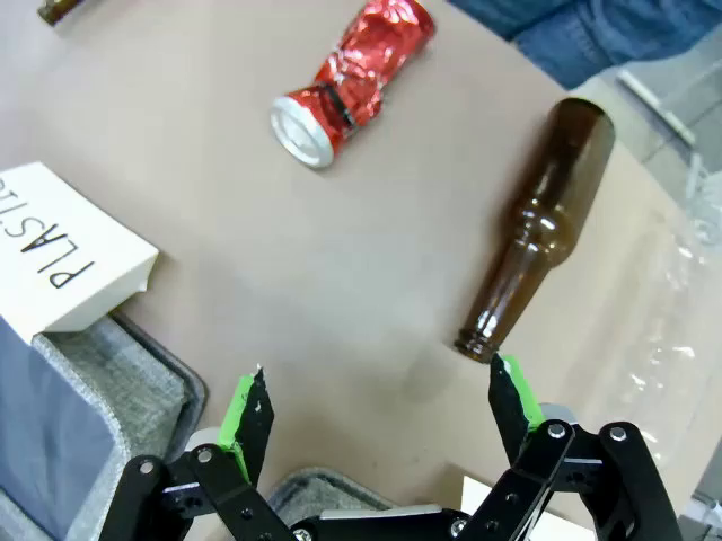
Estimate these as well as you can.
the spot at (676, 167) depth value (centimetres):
126
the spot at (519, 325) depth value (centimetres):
26
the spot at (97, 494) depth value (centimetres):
13
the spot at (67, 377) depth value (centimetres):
13
